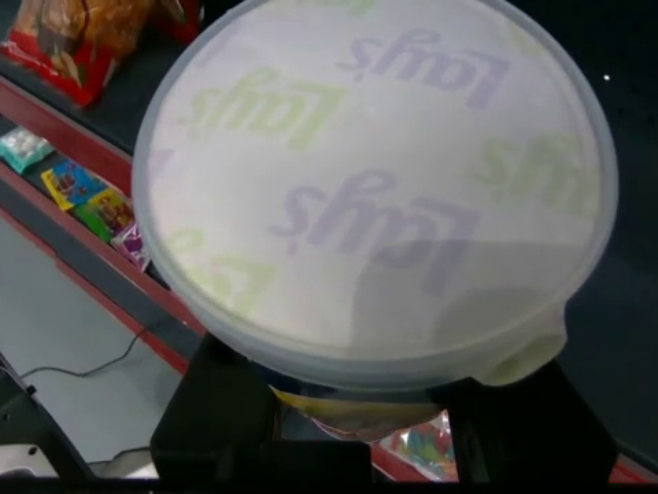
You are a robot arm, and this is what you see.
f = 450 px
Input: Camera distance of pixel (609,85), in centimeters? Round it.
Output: 42cm
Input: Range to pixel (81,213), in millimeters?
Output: 891mm
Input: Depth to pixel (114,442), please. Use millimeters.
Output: 1131mm
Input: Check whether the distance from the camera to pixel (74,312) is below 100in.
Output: Yep
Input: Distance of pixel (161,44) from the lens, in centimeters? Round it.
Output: 52cm
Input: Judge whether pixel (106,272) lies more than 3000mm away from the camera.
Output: Nope
